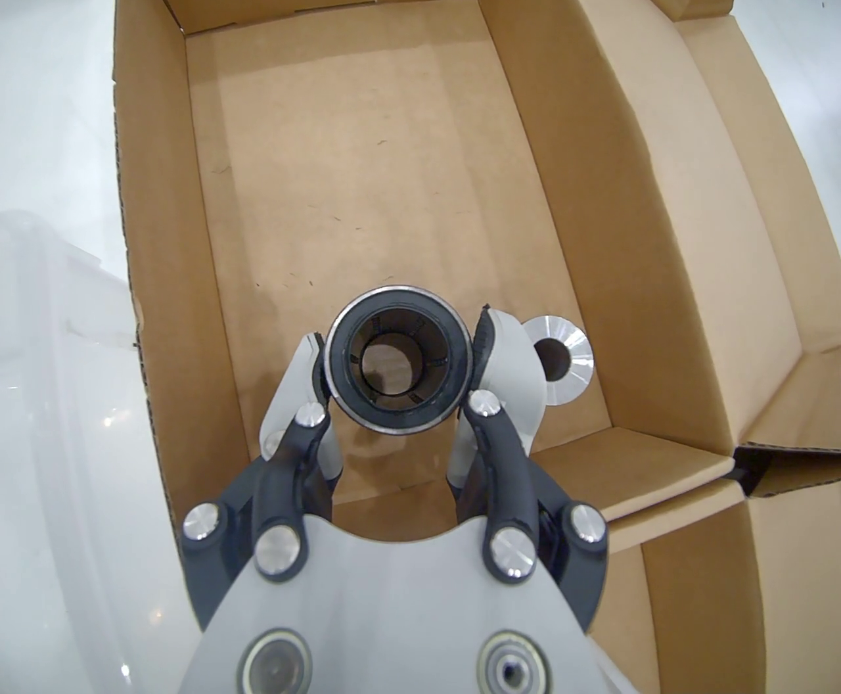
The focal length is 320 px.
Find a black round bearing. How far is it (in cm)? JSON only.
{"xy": [398, 355], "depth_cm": 17.6}
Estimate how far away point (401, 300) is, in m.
0.112
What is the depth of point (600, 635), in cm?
16.7
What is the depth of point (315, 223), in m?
0.182
